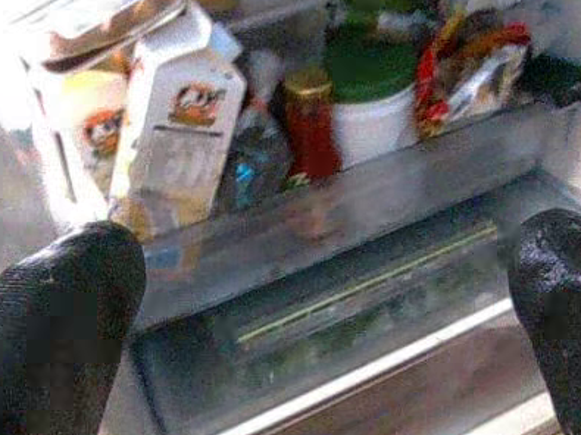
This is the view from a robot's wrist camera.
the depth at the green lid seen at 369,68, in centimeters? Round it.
Approx. 51 cm.
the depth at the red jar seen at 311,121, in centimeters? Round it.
Approx. 49 cm.
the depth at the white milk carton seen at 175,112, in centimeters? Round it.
Approx. 42 cm.
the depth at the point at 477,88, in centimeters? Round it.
Approx. 52 cm.
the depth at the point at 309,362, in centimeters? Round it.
Approx. 52 cm.
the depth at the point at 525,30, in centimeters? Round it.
Approx. 51 cm.
